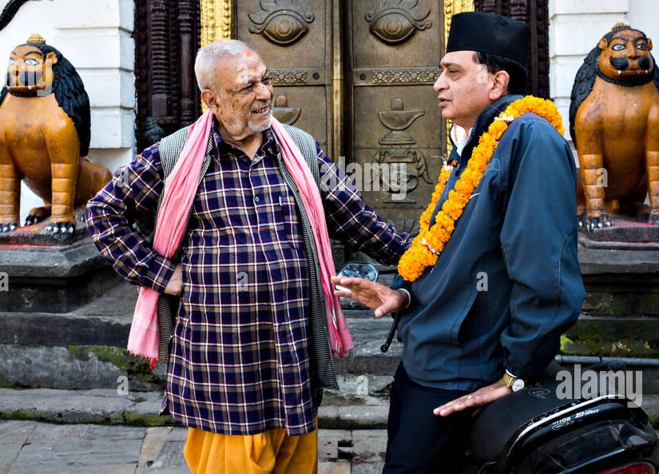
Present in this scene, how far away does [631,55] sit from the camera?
15.5 feet

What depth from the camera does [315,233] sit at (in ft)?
8.63

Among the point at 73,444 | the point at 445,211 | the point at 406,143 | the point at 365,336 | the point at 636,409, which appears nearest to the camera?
the point at 636,409

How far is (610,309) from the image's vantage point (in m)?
4.65

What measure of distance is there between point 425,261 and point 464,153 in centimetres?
36

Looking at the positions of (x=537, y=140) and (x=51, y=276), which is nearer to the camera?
(x=537, y=140)

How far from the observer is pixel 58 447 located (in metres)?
4.24

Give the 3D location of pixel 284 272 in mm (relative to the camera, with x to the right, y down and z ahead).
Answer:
(-146, 118, 2533)

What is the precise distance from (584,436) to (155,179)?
1.60m

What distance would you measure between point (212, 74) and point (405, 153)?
417 cm

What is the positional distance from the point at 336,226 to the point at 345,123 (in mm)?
3809

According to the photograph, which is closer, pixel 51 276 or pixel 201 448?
pixel 201 448

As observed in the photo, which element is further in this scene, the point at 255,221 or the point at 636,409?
the point at 255,221

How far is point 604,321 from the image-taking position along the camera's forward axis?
4571 millimetres

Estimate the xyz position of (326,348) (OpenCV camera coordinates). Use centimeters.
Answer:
(-1, 38, 263)

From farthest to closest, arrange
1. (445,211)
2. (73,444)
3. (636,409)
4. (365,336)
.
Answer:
(365,336), (73,444), (445,211), (636,409)

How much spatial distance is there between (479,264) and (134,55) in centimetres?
520

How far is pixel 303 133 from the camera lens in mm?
2793

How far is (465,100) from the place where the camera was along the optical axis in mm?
2300

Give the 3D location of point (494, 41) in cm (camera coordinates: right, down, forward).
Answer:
(49, -59, 226)

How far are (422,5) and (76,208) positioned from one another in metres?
3.24

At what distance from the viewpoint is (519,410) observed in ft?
6.45

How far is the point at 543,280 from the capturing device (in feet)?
6.50
